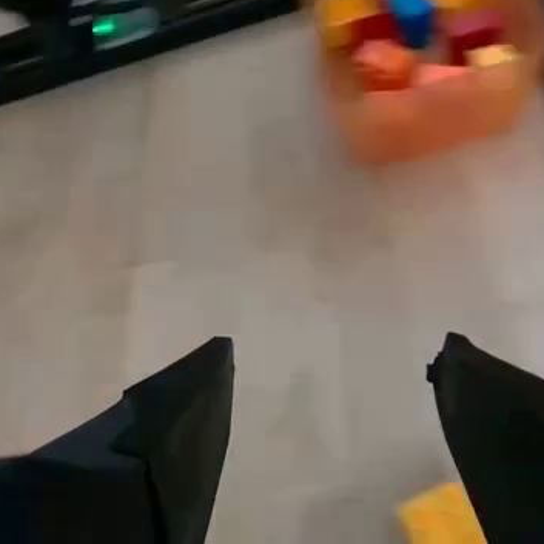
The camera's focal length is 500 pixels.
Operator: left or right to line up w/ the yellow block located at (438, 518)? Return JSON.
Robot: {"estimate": "right"}
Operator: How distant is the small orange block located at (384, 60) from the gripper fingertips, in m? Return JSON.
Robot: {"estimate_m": 0.272}
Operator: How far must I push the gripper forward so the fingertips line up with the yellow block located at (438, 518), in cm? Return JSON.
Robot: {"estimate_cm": 7.6}
